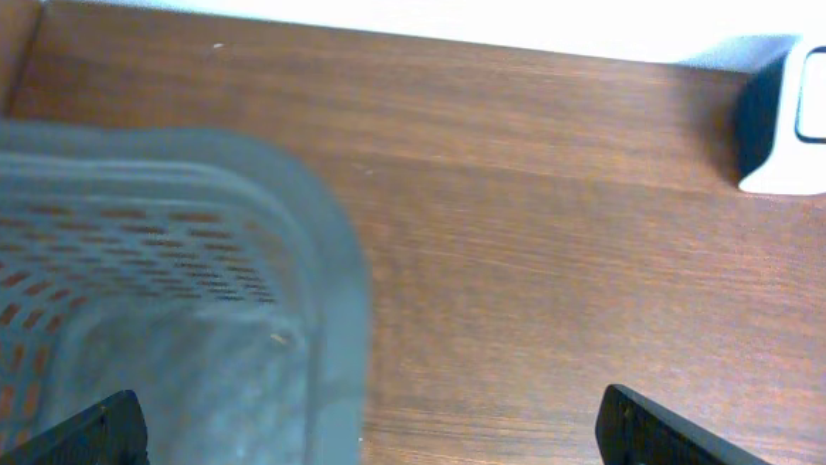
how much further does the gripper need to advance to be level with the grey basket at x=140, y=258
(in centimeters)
~19.0 cm

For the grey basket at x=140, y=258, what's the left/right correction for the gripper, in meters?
left by 0.149 m

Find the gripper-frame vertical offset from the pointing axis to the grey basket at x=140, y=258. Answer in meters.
down by 0.061 m

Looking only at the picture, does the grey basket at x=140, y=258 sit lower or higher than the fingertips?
higher

